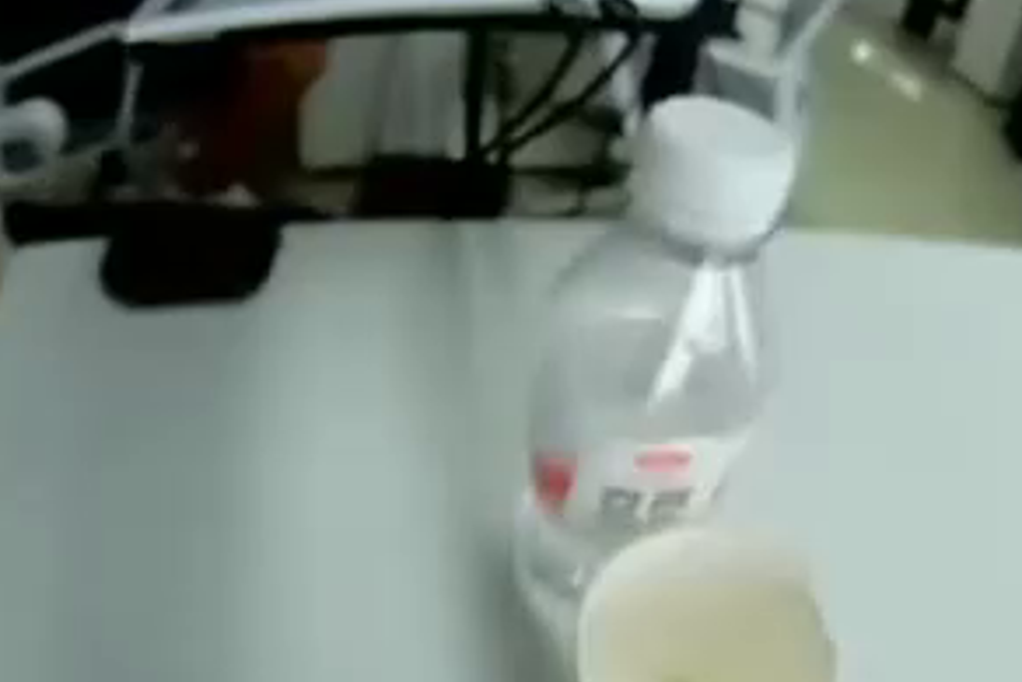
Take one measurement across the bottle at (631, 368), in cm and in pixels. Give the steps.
Actual span ≈ 5.5 cm
Opposite edges: (542, 349), (761, 398)
Span in the image = √((761 - 542)² + (398 - 349)²) = 224 px
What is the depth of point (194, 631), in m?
0.231
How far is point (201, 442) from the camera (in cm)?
28.8
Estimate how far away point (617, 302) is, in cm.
16.3
